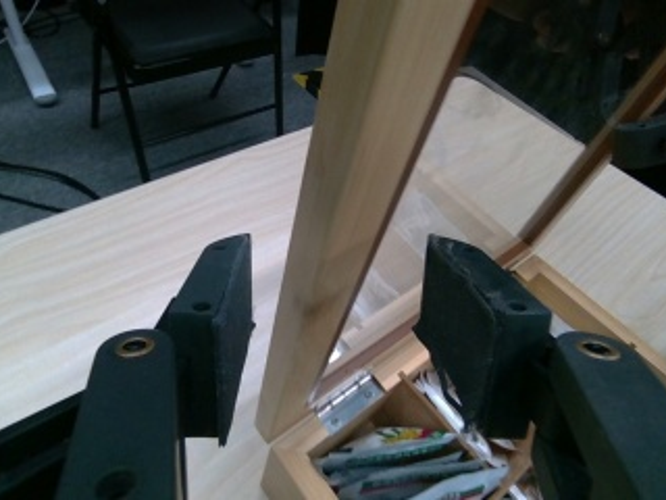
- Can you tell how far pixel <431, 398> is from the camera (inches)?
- Approx. 9.5 in.
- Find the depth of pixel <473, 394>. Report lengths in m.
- Approx. 0.081 m.
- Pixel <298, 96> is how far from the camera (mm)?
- Approx. 1692 mm.
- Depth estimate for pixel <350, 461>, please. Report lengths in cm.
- Approx. 20.7 cm.
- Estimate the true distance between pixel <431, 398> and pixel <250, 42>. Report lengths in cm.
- Approx. 106.3 cm.
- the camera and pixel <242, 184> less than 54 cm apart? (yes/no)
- Yes.
